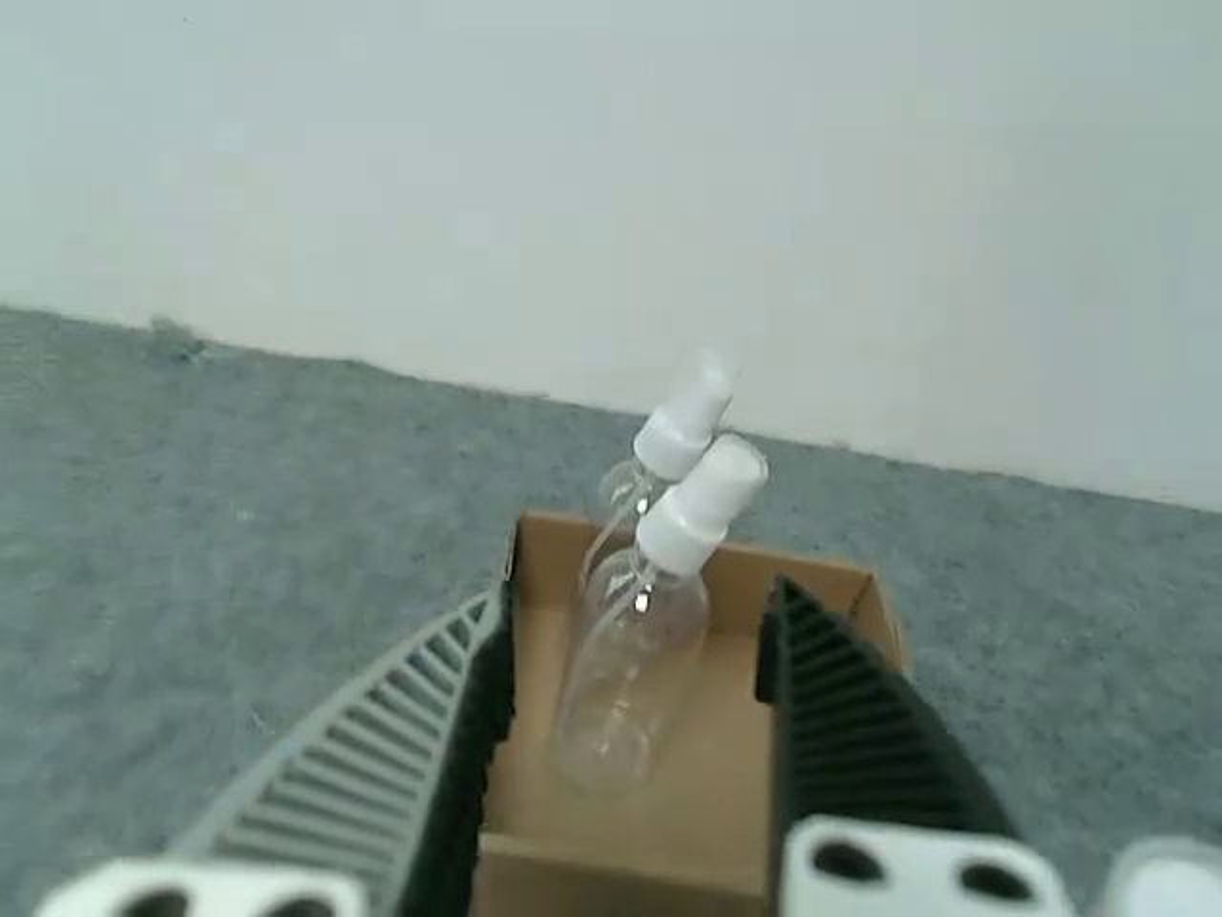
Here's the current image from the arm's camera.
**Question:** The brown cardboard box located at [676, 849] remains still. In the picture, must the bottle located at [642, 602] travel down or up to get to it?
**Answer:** down

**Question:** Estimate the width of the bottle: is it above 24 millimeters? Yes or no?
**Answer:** Yes.

